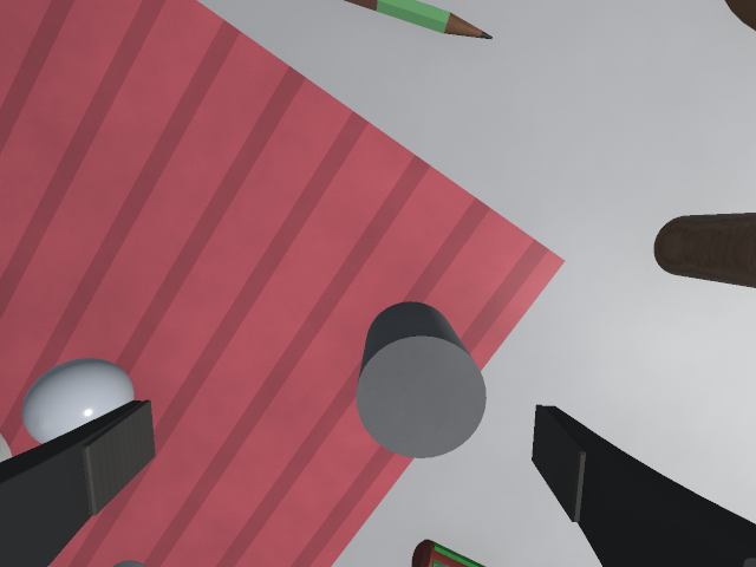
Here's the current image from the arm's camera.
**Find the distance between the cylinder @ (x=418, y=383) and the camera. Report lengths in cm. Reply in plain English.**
The cylinder @ (x=418, y=383) lies at roughly 13.2 cm from the camera.

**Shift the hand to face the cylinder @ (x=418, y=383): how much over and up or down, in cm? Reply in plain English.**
To point right at the cylinder @ (x=418, y=383), I need to shift 2.4 cm right and 0.0 cm up.

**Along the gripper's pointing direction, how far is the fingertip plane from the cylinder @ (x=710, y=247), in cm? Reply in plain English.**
To be level with the cylinder @ (x=710, y=247), the gripper must still advance 5.9 cm.

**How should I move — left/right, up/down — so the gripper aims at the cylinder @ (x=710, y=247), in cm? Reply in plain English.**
The in-plane displacement between the gripper axis and the cylinder @ (x=710, y=247) amounts to 14.9 cm right and 4.8 cm up.

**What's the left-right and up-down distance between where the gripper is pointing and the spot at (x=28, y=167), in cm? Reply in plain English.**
To face the spot at (x=28, y=167) head-on, the hand should translate 16.9 cm left and 8.7 cm up.

